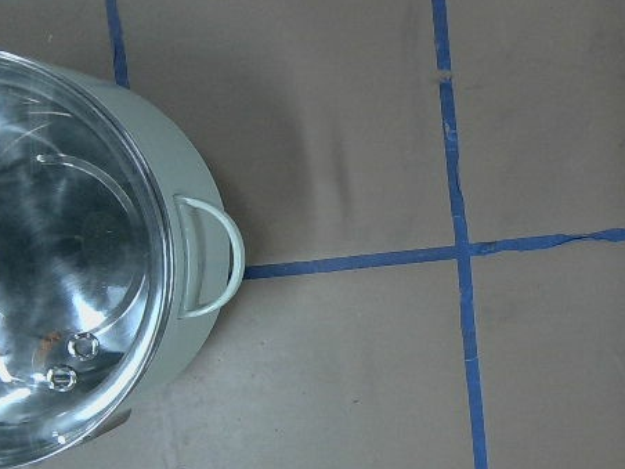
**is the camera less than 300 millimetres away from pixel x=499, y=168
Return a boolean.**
false

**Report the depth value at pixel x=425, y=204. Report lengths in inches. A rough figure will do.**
19

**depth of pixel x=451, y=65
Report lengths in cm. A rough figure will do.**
47

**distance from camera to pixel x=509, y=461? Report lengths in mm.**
481

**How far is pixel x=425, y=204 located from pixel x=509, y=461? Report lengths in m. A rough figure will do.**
0.21

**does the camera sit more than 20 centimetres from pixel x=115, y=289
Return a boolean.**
true

